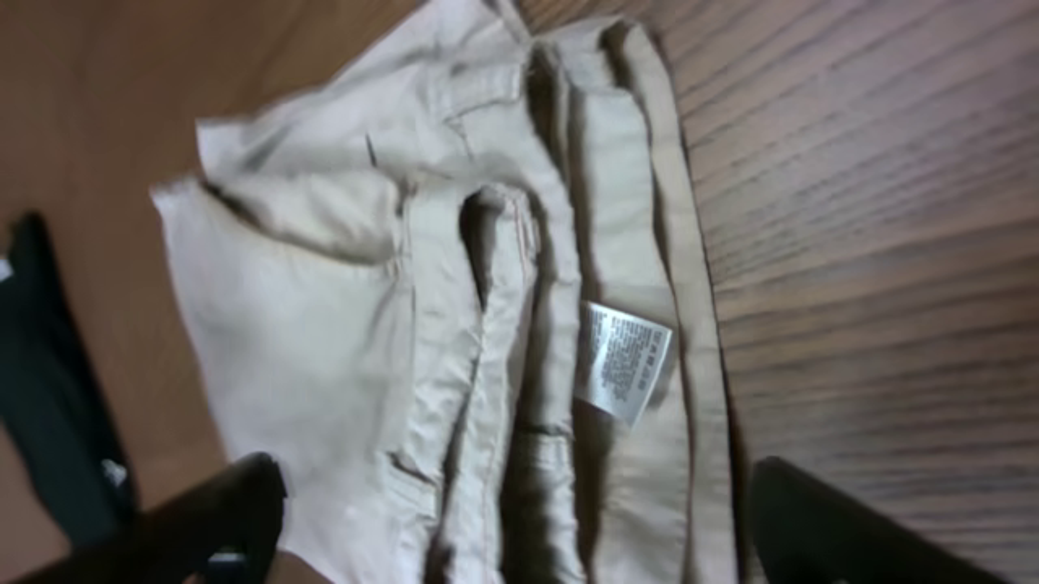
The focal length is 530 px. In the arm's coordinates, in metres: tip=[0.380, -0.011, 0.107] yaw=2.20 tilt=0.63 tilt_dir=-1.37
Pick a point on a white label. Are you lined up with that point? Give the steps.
White label: at (625, 339)
Where the gripper would land if lowered vertically: (696, 338)
Offset right in the image: about -0.022 m
Offset up in the image: about -0.001 m
Image right, in the arm's axes = (cos(yaw), sin(yaw)) = (cos(2.20), sin(2.20)) = (-0.589, 0.808)
Image up, in the arm's axes = (-sin(yaw), cos(yaw)) = (-0.808, -0.589)
Move = offset right * image right + offset up * image up = -0.022 * (-0.589, 0.808) + (-0.001) * (-0.808, -0.589) = (0.014, -0.017) m
Target = tip + move = (0.380, -0.011) + (0.014, -0.017) = (0.394, -0.028) m
Length of the move = sqrt(0.014^2 + (-0.017)^2) = 0.022 m
Lined up (within 0.02 m)? 0.022 >= 0.02, so no
